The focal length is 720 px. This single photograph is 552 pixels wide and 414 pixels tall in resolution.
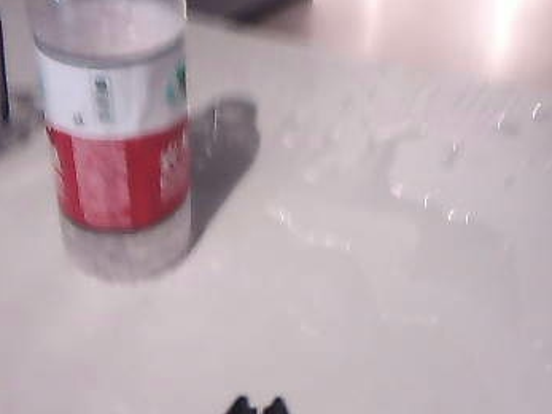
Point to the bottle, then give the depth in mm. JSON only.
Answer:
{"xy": [112, 85], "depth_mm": 304}

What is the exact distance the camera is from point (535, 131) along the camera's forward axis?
20.40 inches

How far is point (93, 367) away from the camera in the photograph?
342mm

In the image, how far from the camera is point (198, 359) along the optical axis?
0.347 metres

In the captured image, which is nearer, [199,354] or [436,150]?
[199,354]

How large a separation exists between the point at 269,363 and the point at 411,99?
27.4 centimetres

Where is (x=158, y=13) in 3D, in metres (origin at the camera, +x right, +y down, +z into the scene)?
(-0.048, -0.079, 0.294)

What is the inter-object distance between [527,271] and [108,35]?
0.258m

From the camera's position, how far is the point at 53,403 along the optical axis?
327 mm

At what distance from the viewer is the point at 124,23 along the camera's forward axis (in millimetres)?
289

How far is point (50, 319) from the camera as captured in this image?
0.363 metres

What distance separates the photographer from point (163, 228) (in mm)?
366

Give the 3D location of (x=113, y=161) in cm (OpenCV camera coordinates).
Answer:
(-7.2, -2.0, 32.8)

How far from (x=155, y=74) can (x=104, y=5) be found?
38 mm

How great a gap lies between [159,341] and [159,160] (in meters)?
0.087

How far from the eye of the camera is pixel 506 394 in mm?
338
